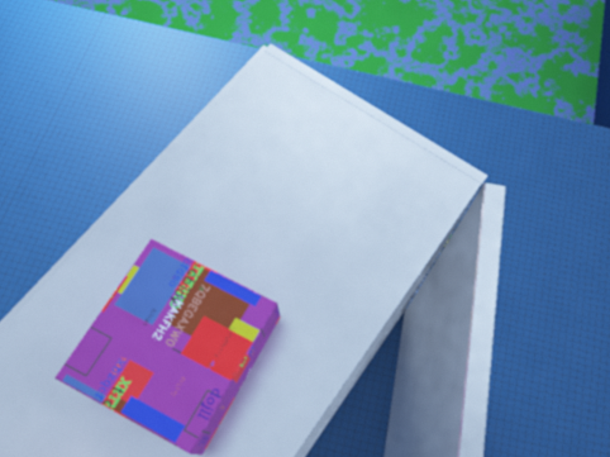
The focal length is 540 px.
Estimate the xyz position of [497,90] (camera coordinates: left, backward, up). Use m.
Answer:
(-0.577, -1.605, 0.409)

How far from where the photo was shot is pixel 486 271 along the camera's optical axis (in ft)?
1.047

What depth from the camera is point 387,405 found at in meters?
0.597

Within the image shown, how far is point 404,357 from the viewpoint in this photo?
0.563m

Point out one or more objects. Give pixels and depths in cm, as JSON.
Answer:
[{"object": "box", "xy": [172, 347], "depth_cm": 27.3}]

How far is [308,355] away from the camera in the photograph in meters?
0.301

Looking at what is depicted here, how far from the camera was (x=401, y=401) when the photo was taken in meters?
0.519

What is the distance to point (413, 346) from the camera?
515 mm

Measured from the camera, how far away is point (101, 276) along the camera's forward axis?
32.2cm

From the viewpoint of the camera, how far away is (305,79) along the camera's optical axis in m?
0.378

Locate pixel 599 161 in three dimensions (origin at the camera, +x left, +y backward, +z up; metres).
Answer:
(-0.404, -0.723, 0.092)
